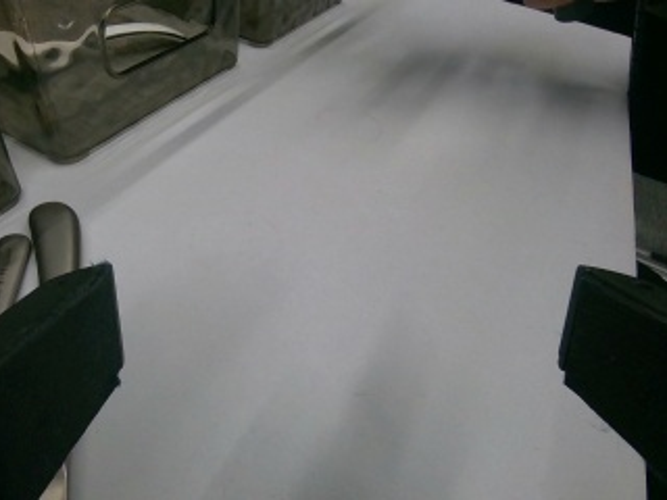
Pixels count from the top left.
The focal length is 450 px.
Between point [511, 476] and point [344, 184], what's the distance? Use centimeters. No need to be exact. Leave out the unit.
15
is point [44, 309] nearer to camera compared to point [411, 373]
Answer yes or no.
Yes
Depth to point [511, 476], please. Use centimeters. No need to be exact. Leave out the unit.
15
